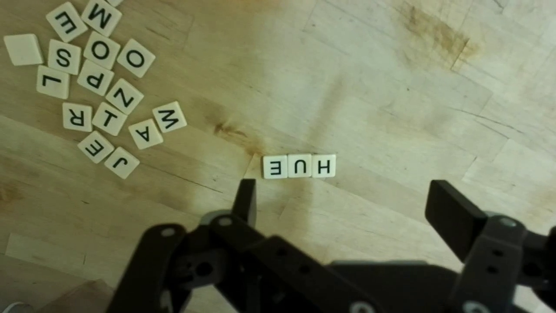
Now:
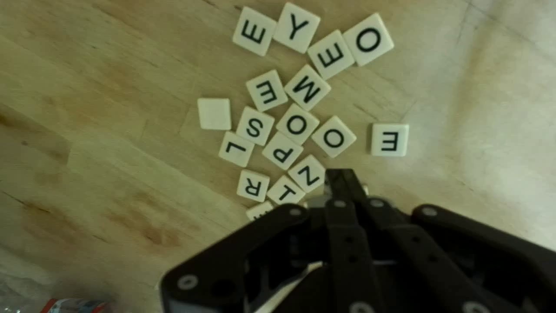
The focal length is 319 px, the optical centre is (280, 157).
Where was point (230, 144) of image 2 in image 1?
[45, 77]
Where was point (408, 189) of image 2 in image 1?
[211, 99]
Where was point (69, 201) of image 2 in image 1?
out of view
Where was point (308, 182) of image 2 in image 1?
[125, 104]
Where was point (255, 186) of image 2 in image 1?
[79, 116]
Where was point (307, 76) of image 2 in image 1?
[97, 4]
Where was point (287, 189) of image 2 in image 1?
[109, 114]
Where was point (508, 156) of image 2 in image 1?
[274, 57]
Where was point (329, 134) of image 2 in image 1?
[130, 55]
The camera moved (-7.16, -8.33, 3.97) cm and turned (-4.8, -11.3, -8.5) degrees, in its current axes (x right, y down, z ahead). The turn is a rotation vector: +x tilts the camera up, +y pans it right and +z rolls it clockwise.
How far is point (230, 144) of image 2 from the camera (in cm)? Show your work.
In image 1: (45, 77)
Lens distortion: small
Corrected for the turn = (45, 77) rotated by (4.8, 11.3, 8.5) degrees = (140, 31)
Disparity in y = 31 - 144 = -113 px
Pixels from centre = 31 - 157 = -126 px
Depth = (focal length * move down - pixels from centre * move ahead) / disparity = (319 * (-8.33) - (-126) * 3.97) / (-113) = (-2657.27 - (-500.22)) / (-113) = -2157.05 / (-113) = 19.1 cm
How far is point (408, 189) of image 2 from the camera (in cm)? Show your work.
In image 1: (211, 99)
Lens distortion: small
Corrected for the turn = (211, 99) rotated by (4.8, 11.3, 8.5) degrees = (285, 67)
Disparity in x = 285 - 408 = -123 px
Pixels from centre = 285 - 280 = 5 px
Depth = (focal length * move right - pixels from centre * move ahead) / disparity = (319 * (-7.16) - 5 * 3.97) / (-123) = (-2284.04 - 19.85) / (-123) = -2303.89 / (-123) = 18.7 cm
